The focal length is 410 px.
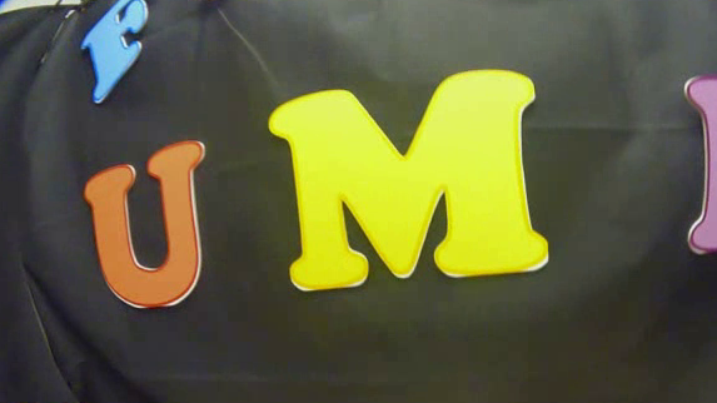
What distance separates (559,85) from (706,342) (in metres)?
0.50

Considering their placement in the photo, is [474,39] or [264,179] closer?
[474,39]

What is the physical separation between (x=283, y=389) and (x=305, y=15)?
661mm

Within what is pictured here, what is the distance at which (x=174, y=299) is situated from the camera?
62.9 centimetres

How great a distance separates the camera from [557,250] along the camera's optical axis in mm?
463

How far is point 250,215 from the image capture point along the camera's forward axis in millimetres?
582

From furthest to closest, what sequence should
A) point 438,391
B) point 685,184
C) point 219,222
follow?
1. point 219,222
2. point 438,391
3. point 685,184

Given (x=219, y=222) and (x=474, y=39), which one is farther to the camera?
(x=219, y=222)

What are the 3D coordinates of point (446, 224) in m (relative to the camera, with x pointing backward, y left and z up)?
(-0.502, -0.111, -0.033)

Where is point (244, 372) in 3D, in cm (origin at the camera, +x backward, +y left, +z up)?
(-60.3, 20.8, -30.4)

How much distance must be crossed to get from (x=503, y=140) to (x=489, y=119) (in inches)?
1.42

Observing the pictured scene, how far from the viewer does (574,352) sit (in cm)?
45.9

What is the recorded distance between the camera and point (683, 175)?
1.368 ft

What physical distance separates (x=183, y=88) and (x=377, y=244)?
1.489 ft

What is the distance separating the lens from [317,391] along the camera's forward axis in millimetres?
568

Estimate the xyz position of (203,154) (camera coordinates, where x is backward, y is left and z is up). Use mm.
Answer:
(-602, 247, 95)

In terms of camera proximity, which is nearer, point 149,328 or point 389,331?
point 389,331

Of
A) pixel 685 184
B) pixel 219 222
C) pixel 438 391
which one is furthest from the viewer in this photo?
pixel 219 222

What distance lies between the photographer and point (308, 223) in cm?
55.3

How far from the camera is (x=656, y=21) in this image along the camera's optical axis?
422 millimetres

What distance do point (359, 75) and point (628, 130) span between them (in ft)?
1.20

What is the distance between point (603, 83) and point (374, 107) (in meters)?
0.30

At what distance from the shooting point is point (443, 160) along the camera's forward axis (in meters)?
0.50
